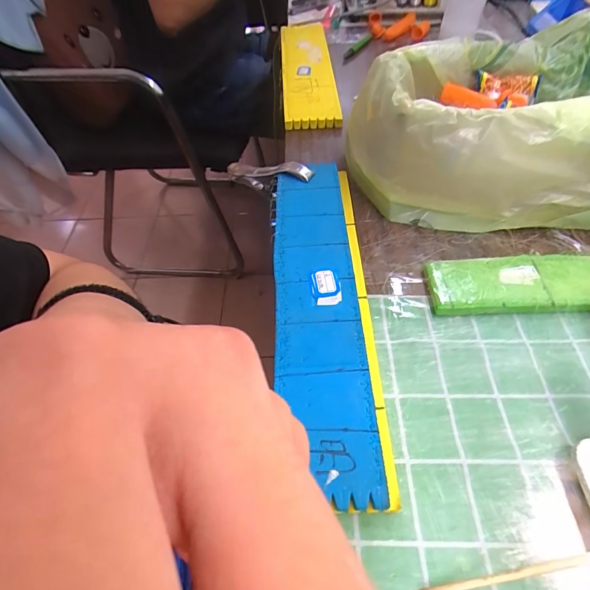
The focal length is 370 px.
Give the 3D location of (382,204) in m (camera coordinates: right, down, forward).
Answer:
(0.095, -0.099, 0.405)

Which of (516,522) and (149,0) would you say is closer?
(516,522)

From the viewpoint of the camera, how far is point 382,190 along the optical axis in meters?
0.402

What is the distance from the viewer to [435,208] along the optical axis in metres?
0.395

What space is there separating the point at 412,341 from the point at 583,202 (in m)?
0.222

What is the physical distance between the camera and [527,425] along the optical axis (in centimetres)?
27.2

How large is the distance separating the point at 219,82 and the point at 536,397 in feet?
2.861

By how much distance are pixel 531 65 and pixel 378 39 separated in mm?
413

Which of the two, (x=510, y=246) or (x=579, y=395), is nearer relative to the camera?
(x=579, y=395)

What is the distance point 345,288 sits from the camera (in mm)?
322

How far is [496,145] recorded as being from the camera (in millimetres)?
331

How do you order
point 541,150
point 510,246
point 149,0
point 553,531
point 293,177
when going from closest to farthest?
1. point 553,531
2. point 541,150
3. point 510,246
4. point 293,177
5. point 149,0

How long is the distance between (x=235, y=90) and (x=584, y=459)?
2.941 feet

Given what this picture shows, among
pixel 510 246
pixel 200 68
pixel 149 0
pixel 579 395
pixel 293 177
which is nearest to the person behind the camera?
pixel 579 395

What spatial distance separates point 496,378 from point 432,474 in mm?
94

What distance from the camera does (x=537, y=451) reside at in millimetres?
260

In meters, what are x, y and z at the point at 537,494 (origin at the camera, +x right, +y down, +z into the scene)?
(0.160, 0.131, 0.245)

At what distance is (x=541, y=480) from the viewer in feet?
0.820

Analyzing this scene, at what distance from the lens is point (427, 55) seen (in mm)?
395

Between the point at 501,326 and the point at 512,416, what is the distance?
80 millimetres

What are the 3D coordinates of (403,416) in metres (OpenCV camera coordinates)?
(0.081, 0.091, 0.278)

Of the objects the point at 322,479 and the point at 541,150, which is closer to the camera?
the point at 322,479

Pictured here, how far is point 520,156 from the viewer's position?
13.24 inches
